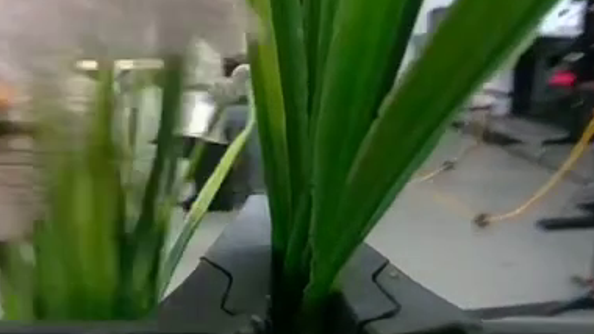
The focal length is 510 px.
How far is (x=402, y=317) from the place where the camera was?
6.1cm

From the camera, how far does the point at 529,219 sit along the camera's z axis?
110.90 inches

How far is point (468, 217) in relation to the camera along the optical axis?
282.7 cm

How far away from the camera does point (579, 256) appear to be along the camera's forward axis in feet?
8.03

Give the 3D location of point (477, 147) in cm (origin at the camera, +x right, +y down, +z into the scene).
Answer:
(134.6, -15.6, 400.2)

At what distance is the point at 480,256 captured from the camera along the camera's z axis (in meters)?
2.43

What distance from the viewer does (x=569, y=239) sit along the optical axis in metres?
2.59

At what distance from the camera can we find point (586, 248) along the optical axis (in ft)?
8.24

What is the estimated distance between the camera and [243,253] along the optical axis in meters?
0.08

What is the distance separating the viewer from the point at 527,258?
7.951ft

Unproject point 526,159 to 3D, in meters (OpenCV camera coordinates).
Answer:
(1.575, -0.058, 3.721)

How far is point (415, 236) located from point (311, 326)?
262.1 cm

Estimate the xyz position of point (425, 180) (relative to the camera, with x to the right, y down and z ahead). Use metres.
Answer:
(0.806, 0.078, 3.355)
